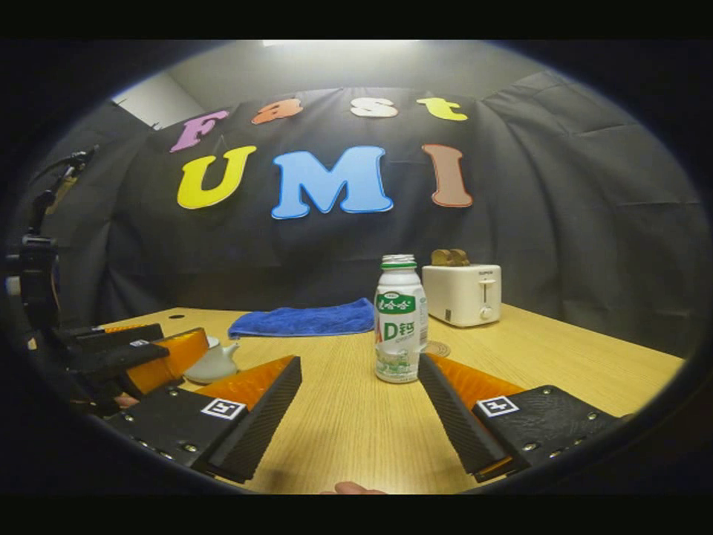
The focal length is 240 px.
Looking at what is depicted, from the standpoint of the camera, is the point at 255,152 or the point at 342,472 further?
the point at 255,152

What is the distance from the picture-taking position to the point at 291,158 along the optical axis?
0.707 metres

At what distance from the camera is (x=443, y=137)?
69.6 centimetres

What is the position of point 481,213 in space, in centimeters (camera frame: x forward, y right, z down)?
(69.2, 39.8, -20.2)

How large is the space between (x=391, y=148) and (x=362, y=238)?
0.354m

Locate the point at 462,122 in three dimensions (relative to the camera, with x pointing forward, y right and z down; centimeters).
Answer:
(69.2, 39.9, -61.7)

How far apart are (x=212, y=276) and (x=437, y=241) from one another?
744 mm

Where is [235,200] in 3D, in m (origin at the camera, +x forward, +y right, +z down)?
(0.737, -0.403, -0.272)

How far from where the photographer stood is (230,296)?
2.393ft

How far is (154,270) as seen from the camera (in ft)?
2.342

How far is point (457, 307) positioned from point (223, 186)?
85.0cm

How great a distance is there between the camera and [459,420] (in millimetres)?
71

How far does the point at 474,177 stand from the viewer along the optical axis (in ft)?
2.265

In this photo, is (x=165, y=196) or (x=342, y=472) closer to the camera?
(x=342, y=472)

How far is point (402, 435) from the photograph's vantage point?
5.72 inches

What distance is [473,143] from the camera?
27.09 inches

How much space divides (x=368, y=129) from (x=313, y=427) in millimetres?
878

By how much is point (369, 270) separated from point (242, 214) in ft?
1.516

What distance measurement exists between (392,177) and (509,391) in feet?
2.372

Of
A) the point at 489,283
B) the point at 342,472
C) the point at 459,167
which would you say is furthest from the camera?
the point at 459,167

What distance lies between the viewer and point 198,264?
740mm

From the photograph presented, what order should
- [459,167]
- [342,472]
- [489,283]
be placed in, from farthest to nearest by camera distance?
1. [459,167]
2. [489,283]
3. [342,472]
